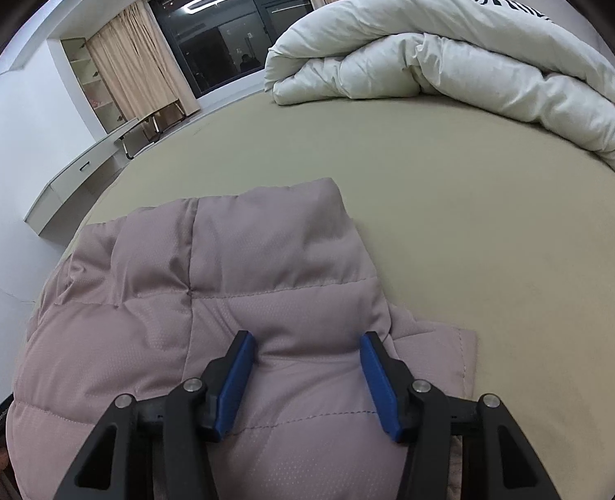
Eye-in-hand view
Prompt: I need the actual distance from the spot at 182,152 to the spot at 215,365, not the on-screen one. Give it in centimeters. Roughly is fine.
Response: 69

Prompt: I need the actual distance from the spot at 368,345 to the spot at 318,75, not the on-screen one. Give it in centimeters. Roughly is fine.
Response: 59

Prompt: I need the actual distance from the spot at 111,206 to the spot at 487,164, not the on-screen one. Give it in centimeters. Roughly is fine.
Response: 82

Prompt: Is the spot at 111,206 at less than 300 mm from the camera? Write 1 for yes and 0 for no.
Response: 0

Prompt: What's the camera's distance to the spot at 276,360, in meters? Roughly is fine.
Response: 0.11

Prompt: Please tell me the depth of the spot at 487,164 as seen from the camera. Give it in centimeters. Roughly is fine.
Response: 20

